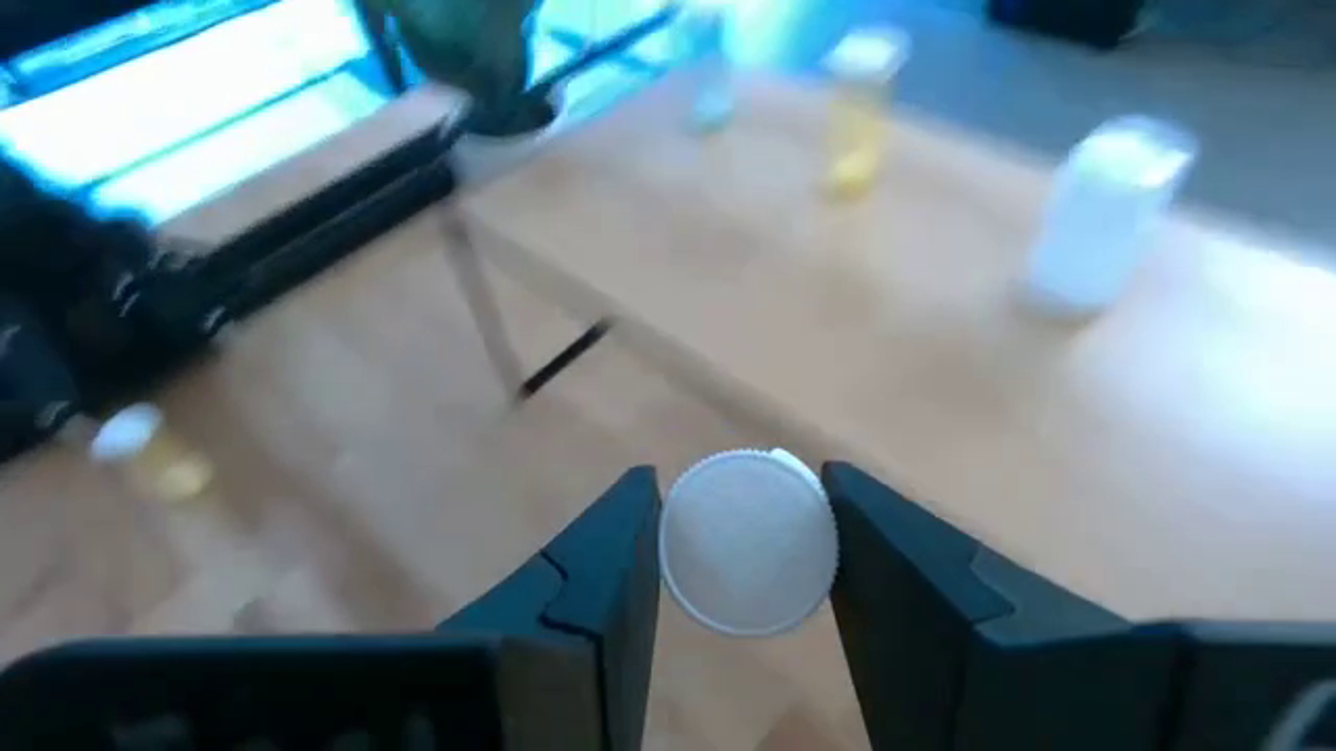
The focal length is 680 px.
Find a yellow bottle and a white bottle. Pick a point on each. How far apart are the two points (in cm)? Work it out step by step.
Yellow bottle: at (865, 61), depth ≈ 26.8 cm
White bottle: at (1124, 167), depth ≈ 21.7 cm
Offset across the image ≈ 9.1 cm
Depth offset = 26.8 - 21.7 = 5.1 cm
Distance = √(offset across the image² + depth offset²) = √(9.1² + 5.1²) = 10.4 cm
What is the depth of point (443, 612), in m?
0.35
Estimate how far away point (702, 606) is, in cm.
9.3
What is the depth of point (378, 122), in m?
0.67
